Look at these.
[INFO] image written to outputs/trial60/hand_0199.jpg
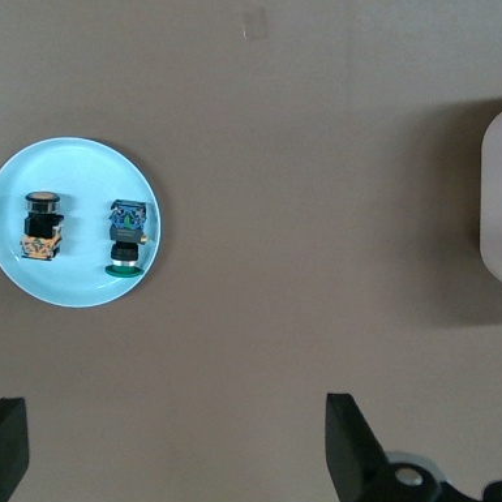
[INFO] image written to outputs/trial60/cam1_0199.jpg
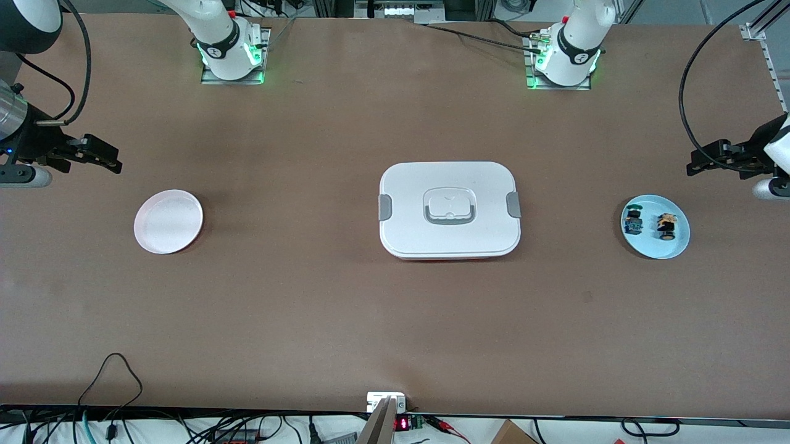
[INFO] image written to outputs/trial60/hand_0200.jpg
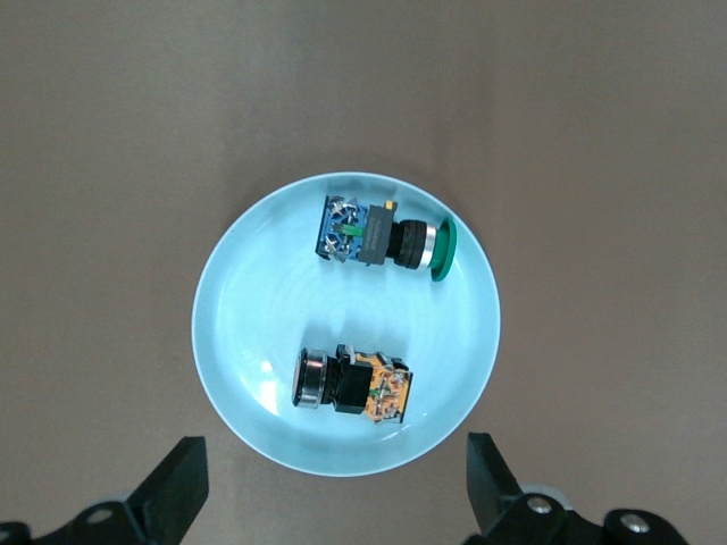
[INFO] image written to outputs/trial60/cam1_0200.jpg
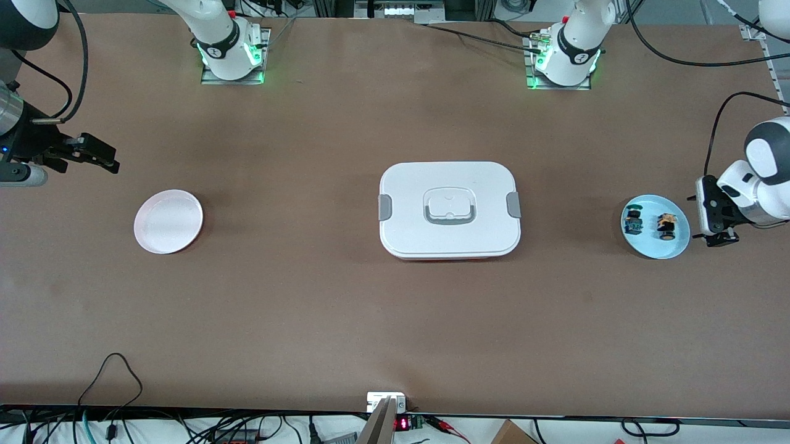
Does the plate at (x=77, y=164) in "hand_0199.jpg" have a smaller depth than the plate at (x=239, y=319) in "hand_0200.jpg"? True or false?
False.
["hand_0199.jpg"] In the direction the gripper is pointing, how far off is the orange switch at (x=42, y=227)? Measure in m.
0.357 m.
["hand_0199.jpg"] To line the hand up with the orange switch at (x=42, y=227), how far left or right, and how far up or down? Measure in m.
0.164 m to the left, 0.018 m up.
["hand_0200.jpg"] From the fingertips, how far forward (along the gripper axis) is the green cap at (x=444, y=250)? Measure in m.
0.099 m.
